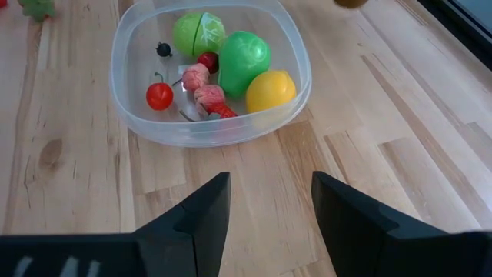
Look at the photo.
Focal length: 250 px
Report the vector from the camera to the tupperware as three numbers in meters, with axes x right, y up, z forward. Answer: (-0.047, 0.005, 0.186)
Report x, y, z in meters for the yellow lemon, relative to the camera, with axes x right, y up, z forward. Answer: (0.017, 0.041, 0.213)
